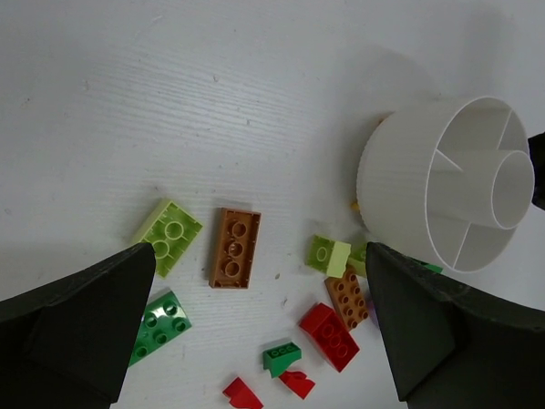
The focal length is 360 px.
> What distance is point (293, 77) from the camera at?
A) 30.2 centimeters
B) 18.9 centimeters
A)
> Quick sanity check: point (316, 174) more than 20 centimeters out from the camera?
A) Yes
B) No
A)
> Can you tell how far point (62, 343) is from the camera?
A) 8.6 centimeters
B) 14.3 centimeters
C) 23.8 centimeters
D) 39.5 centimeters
A)
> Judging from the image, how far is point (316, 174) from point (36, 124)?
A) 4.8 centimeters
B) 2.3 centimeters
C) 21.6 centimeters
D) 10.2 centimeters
C)
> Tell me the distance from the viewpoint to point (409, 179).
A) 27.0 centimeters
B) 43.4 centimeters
A)
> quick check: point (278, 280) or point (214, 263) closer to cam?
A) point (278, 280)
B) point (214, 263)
B)
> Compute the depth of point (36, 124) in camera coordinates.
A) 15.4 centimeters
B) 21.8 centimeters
B)
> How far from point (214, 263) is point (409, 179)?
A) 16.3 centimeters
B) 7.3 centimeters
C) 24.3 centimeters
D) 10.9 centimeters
A)
